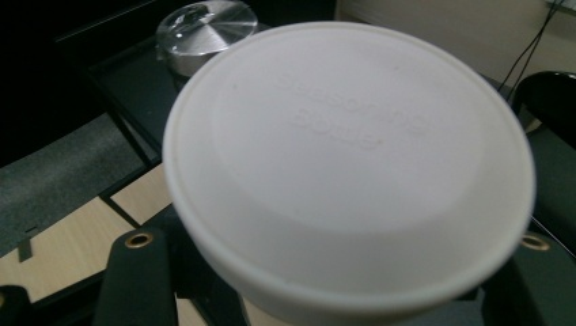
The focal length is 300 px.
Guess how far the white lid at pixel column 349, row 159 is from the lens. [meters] Approx. 0.073 meters
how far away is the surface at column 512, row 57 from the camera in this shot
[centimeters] Approx. 153.8 centimeters
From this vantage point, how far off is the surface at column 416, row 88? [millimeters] Approx. 87 millimeters
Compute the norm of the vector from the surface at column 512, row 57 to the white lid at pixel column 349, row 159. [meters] Approx. 1.957 meters
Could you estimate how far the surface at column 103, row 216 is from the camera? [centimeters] Approx. 56.8 centimeters
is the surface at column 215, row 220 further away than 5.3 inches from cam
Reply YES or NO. NO
